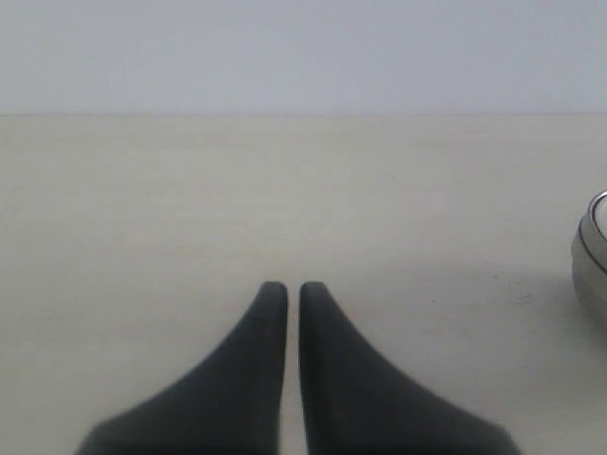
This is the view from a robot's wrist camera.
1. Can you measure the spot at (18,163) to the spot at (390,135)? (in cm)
44.9 cm.
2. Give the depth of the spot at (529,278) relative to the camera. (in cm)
40.9 cm.
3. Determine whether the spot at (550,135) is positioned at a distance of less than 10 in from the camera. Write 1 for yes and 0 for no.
0
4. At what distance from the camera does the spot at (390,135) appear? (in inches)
24.7 in.
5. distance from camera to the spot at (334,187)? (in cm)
52.0 cm.
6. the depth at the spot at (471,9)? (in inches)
23.4 in.
